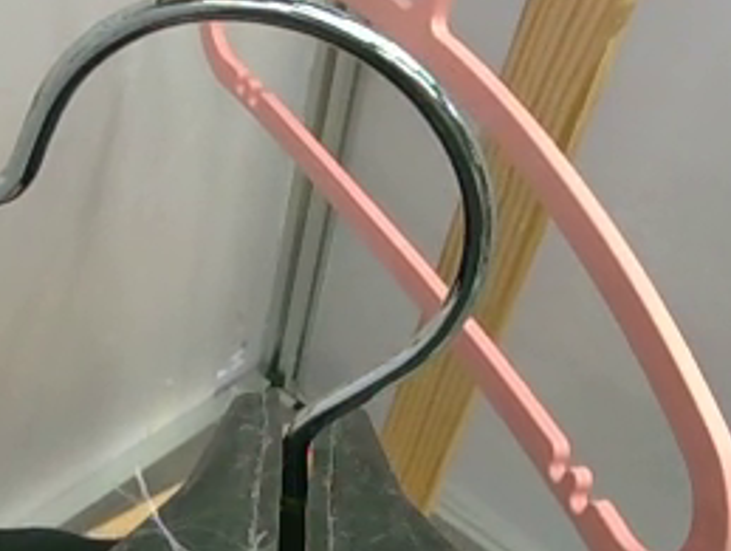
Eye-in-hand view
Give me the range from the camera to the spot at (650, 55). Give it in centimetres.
68.3 cm.
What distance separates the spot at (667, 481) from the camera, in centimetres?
79.0 cm.
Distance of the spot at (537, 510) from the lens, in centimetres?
87.9 cm.
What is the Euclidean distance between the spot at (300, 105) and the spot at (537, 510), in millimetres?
365 mm.
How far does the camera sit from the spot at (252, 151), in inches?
31.4 in.
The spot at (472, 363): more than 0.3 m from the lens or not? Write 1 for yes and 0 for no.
1
